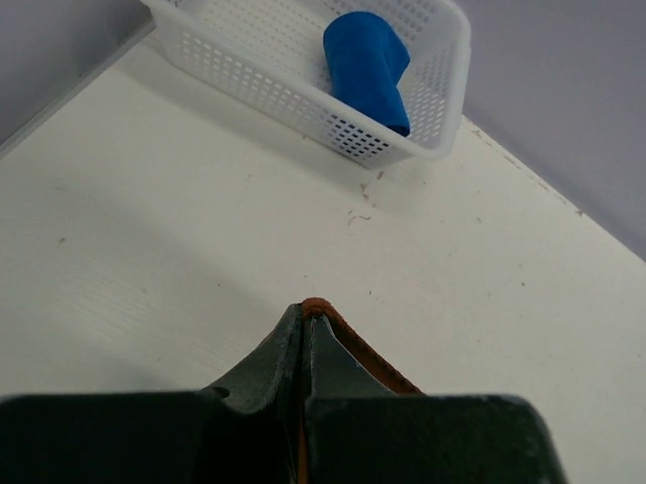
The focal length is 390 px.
**How far from the camera would you say the white basket near (303, 107) is? Reply in plain English.**
The camera is 15.8 inches from the white basket near (303, 107).

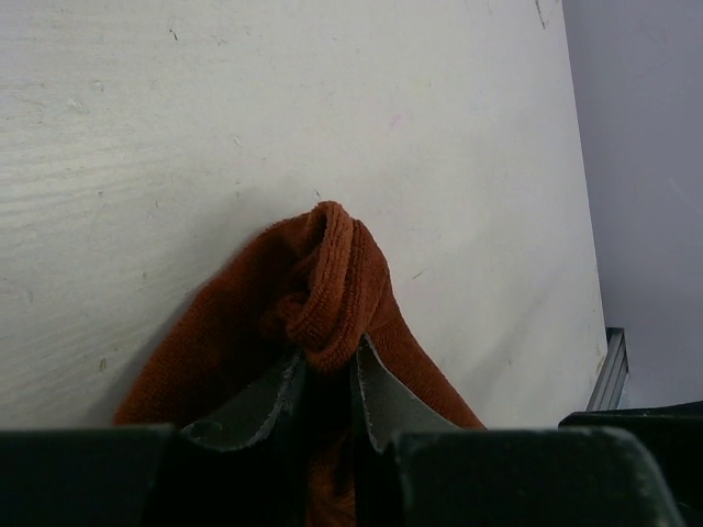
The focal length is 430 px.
**How far from the camera would you say the surface at (120, 302) is? Reply in plain English.**
The camera is 4.8 inches from the surface at (120, 302).

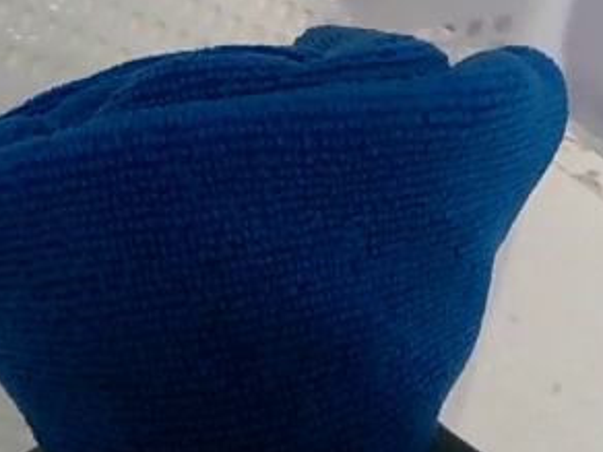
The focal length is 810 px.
**How far from the camera would you say the blue towel near (238, 289) is? Reply in plain English.**
The camera is 3.2 inches from the blue towel near (238, 289).

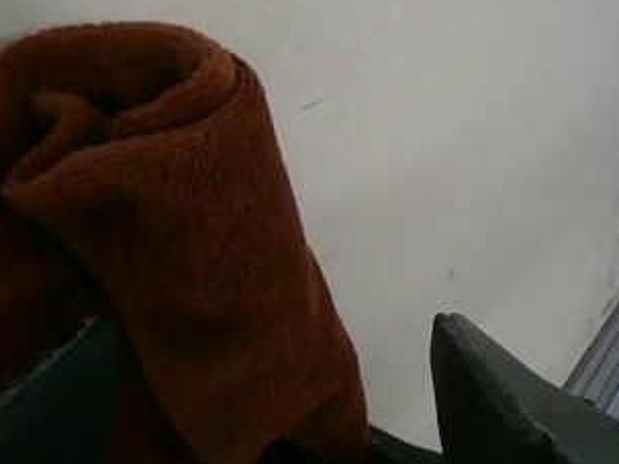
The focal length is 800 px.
**How far from the camera would you say the towel near (164, 203) is? Reply in plain English.**
The camera is 6.1 inches from the towel near (164, 203).

